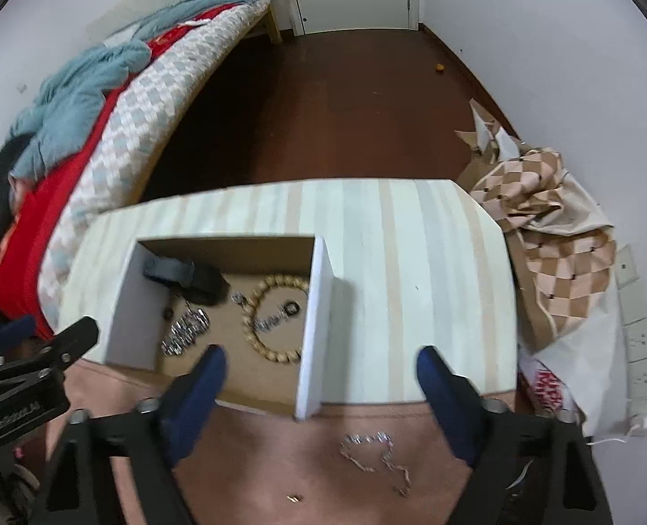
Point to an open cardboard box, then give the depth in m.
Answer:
(318, 311), 0.172 m

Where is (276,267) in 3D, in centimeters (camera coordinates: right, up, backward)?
(-4.0, -0.4, -23.6)

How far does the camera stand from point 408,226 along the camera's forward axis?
0.255 metres

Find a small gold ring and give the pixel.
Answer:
(294, 499)

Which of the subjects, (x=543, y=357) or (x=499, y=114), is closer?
(x=543, y=357)

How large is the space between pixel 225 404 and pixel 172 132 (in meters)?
0.661

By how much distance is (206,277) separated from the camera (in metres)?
0.230

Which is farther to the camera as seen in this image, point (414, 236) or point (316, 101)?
point (316, 101)

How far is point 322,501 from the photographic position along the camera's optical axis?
0.539ft

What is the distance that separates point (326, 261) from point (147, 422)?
6.08 inches

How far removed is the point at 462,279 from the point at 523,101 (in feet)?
3.171

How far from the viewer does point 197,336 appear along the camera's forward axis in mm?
239

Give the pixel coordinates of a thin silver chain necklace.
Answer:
(374, 456)

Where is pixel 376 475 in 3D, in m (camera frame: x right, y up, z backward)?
(0.043, -0.170, -0.170)

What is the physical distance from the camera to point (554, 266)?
0.448 metres

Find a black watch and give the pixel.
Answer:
(188,277)

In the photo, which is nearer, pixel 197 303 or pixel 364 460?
pixel 364 460

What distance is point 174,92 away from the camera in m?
0.518

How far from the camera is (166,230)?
0.301 m

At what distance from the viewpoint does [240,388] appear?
0.215 metres

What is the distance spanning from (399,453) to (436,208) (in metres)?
0.226

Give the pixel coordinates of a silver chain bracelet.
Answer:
(186, 331)

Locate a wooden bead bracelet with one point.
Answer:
(253, 338)
